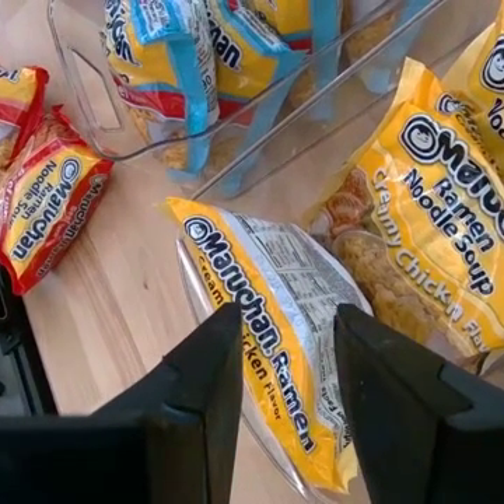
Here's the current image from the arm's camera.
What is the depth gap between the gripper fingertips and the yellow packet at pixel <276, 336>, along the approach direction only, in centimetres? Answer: Approximately 6.5 centimetres
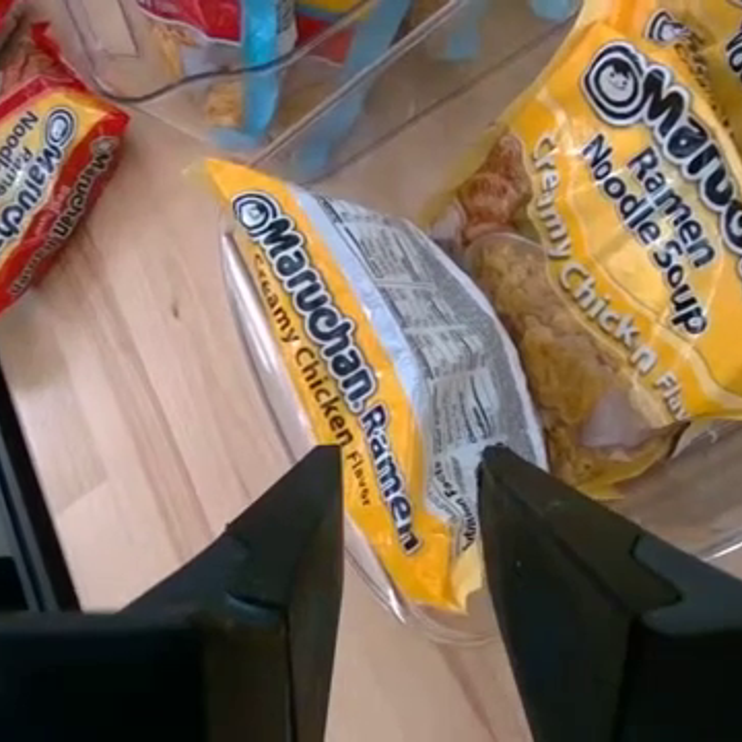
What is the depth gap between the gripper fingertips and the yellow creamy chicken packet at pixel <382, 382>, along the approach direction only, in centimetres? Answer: Approximately 6.7 centimetres
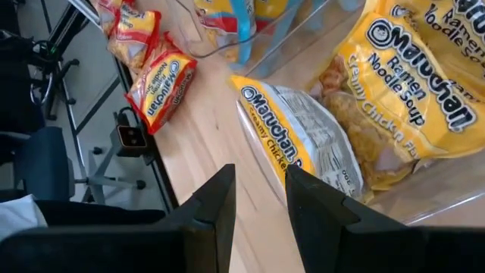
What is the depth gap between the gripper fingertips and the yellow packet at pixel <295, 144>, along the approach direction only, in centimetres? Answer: Approximately 7.0 centimetres
